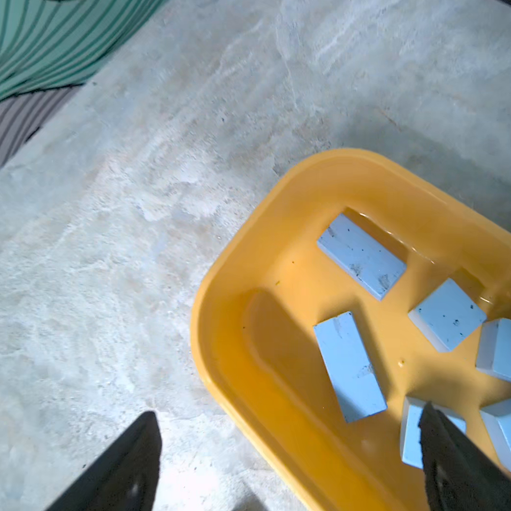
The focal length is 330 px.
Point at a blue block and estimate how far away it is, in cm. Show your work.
Position in the image: (348, 245)
Opposite edges: (326, 229), (394, 283)
Span in pixels = √((394 − 326)² + (283 − 229)²) = 87 px
Actual span ≈ 5.9 cm
Distance from the camera = focal length × actual span ÷ span in pixels = 330 × 5.9 ÷ 87 = 22.4 cm
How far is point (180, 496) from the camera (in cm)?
23.3
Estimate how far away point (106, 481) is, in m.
0.071
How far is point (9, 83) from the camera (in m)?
0.387
